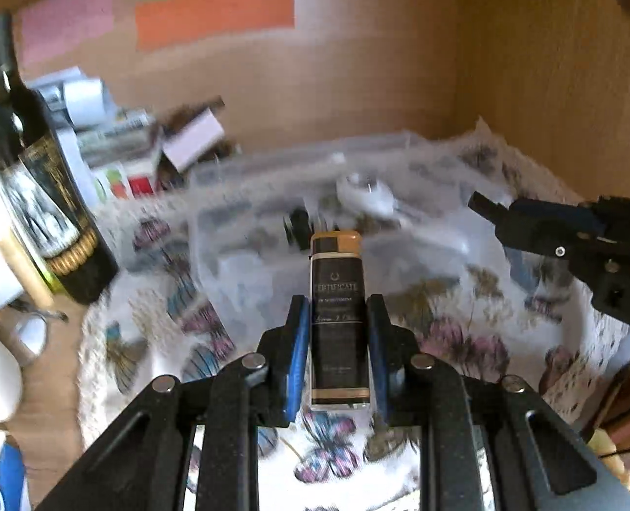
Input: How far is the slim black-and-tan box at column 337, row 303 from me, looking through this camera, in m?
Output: 0.127 m
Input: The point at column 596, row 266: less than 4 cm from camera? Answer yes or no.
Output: No
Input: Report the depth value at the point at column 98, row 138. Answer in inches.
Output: 8.7 in
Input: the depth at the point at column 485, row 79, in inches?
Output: 14.9 in
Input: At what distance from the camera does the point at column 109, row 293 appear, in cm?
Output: 23.5 cm
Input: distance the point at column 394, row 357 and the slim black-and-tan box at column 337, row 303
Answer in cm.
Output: 4.2 cm
